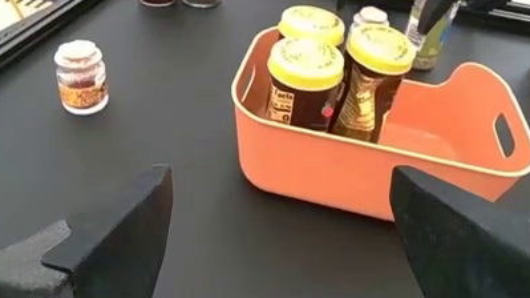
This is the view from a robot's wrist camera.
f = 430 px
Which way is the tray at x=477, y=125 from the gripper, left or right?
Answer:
right
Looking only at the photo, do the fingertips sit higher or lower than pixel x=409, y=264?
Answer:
higher
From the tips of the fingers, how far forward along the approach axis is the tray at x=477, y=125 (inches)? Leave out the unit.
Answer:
9.3
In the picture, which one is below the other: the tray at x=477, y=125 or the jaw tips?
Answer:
the jaw tips
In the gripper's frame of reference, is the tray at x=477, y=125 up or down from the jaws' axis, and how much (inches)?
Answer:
down: 2.9
